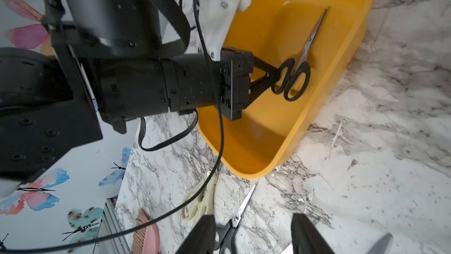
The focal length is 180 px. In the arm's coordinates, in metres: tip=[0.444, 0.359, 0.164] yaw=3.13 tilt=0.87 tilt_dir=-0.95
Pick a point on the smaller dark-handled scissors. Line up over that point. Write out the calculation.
Smaller dark-handled scissors: at (293, 73)
Where the gripper would land: (320, 191)
Offset right in the image ≈ -0.022 m
Offset up in the image ≈ 0.144 m
Image right, in the arm's axes = (cos(yaw), sin(yaw)) = (cos(3.13), sin(3.13)) = (-1.000, 0.012)
Image up, in the arm's axes = (-sin(yaw), cos(yaw)) = (-0.012, -1.000)
Move = offset right × image right + offset up × image up = -0.022 × (-1.000, 0.012) + 0.144 × (-0.012, -1.000) = (0.020, -0.144) m
Target = tip + move = (0.444, 0.359) + (0.020, -0.144) = (0.464, 0.215) m
Distance to move = √(0.020² + (-0.144)²) = 0.145 m
Lined up before moving (within 0.02 m)? 0.145 ≥ 0.02, so no
